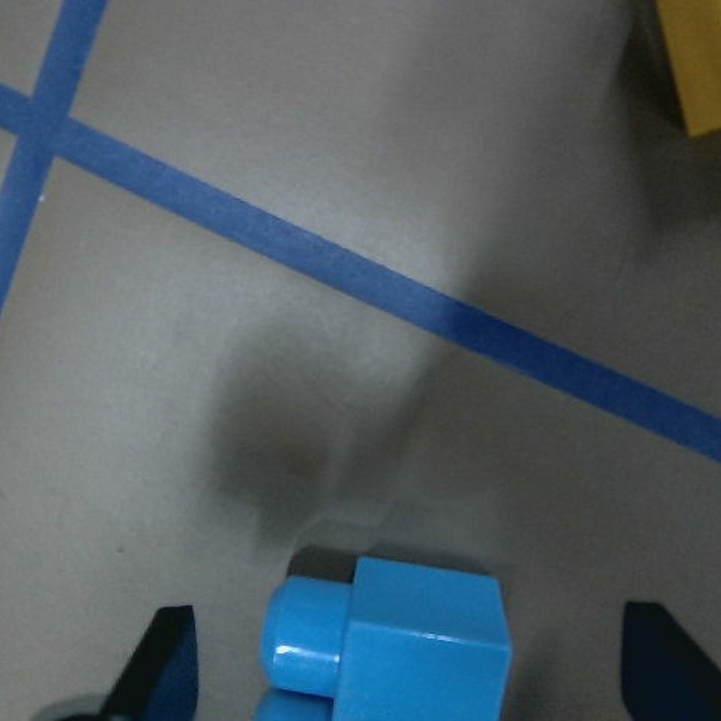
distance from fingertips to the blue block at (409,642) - 1.9 cm
